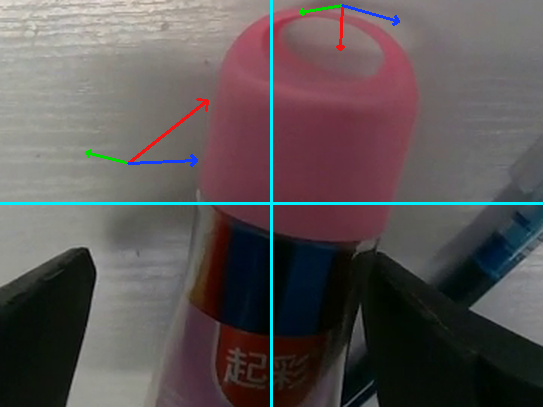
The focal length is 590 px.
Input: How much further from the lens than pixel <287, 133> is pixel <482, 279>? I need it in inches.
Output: 1.6
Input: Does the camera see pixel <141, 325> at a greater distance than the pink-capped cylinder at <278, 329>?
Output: yes
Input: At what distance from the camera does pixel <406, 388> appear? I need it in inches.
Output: 4.4
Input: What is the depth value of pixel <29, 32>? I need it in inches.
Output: 5.5
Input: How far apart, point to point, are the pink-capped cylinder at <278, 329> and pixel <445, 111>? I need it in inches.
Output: 2.7
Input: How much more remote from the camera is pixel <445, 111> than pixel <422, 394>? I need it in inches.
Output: 1.8
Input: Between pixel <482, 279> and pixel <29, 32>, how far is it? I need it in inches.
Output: 5.2
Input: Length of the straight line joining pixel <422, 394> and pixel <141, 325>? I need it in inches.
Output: 3.7
